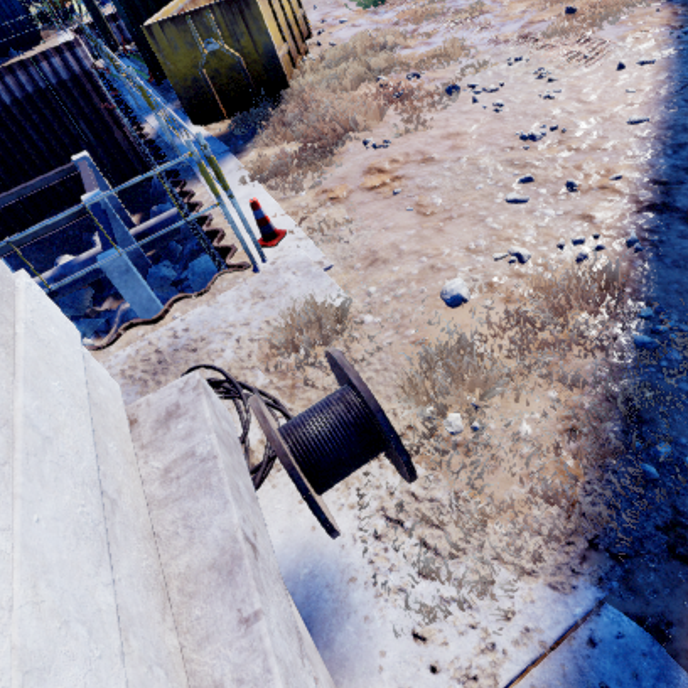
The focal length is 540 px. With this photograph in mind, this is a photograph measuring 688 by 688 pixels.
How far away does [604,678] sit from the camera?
2297mm

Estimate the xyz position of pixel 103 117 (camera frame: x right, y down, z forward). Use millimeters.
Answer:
(-10939, -10526, 25286)

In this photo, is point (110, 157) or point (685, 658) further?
point (110, 157)

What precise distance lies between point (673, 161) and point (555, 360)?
2.66 metres

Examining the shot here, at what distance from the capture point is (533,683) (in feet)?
7.80

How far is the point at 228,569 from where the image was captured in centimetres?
155

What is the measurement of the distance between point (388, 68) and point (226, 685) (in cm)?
912

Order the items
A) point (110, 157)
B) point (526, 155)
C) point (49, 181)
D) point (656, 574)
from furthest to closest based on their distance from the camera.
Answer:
point (110, 157)
point (49, 181)
point (526, 155)
point (656, 574)

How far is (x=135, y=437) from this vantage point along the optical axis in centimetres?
204

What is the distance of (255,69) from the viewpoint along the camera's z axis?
8595 mm

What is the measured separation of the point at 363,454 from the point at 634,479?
143 centimetres

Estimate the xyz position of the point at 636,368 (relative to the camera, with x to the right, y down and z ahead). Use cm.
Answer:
(180, 15, 316)

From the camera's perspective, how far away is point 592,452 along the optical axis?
2.89 meters

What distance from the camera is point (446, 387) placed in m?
3.40

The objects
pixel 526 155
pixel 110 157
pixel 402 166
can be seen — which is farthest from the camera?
pixel 110 157

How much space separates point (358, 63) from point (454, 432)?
7827 millimetres

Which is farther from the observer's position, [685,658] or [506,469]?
[506,469]

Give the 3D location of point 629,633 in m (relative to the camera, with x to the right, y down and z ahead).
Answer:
(1.26, 1.26, 2.36)

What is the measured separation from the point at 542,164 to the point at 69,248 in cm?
2569

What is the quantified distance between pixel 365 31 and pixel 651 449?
11264 millimetres

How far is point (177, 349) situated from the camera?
493 cm

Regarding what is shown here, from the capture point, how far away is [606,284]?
370cm

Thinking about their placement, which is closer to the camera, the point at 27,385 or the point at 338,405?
the point at 27,385
